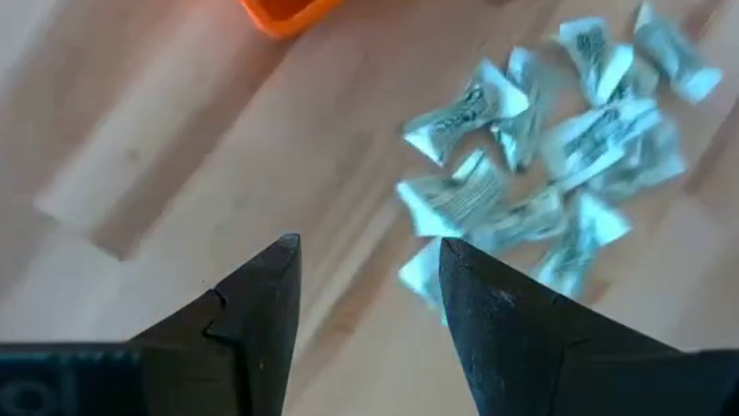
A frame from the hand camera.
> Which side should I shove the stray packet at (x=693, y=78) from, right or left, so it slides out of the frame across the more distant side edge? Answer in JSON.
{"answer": "right"}
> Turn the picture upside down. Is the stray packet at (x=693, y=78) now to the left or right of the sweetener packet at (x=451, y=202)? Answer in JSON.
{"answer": "left"}
